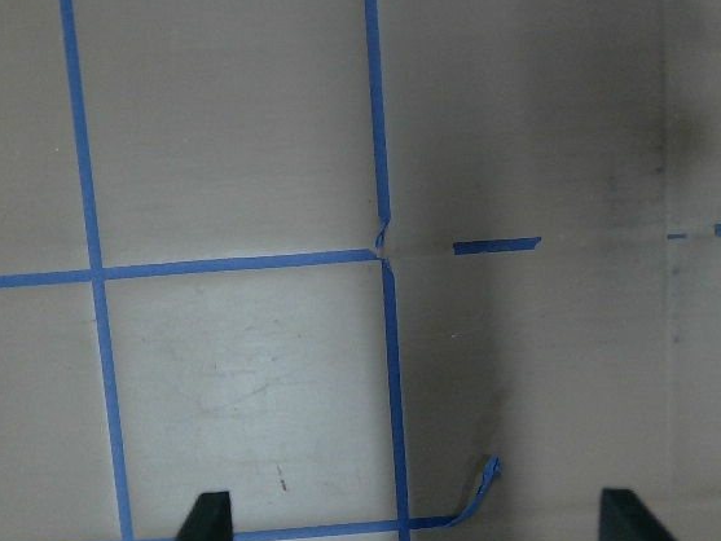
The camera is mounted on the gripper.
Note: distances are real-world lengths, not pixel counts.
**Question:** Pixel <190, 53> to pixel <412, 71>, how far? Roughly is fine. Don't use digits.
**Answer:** Eighteen centimetres

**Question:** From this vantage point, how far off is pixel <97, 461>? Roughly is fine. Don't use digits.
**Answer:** Fifty-one centimetres

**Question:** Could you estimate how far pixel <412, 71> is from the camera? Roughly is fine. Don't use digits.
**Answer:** Forty-eight centimetres

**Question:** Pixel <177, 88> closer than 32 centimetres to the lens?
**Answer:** No

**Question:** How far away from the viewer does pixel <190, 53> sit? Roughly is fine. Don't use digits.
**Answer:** Forty-eight centimetres

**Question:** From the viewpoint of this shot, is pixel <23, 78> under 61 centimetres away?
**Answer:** Yes

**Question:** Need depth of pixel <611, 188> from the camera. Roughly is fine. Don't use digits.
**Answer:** Forty-nine centimetres

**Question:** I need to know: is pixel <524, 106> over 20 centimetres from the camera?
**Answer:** Yes

